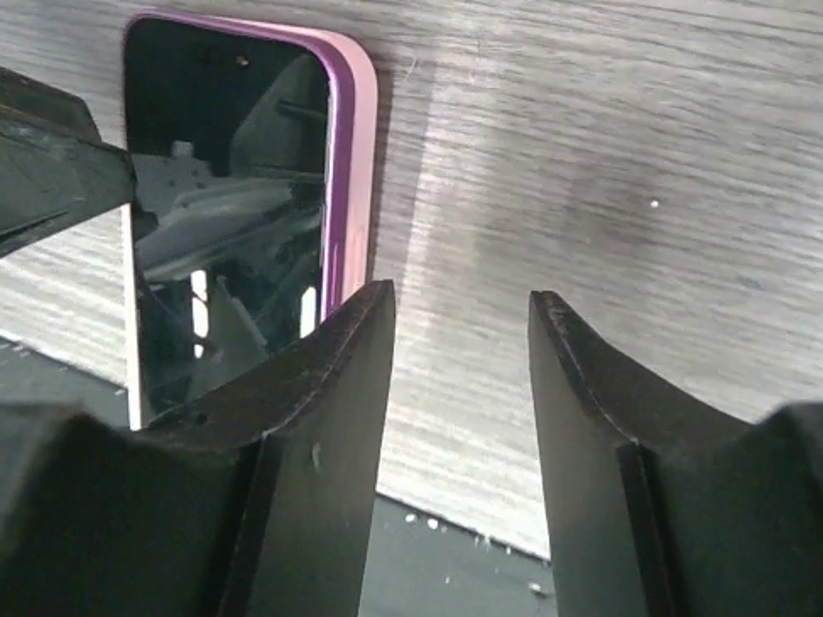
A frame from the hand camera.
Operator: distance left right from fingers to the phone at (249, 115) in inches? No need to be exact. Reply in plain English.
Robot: Just about 2 inches left.
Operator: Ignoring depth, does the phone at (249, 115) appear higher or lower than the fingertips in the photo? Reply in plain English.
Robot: In the photo, the phone at (249, 115) appears higher than the fingertips.
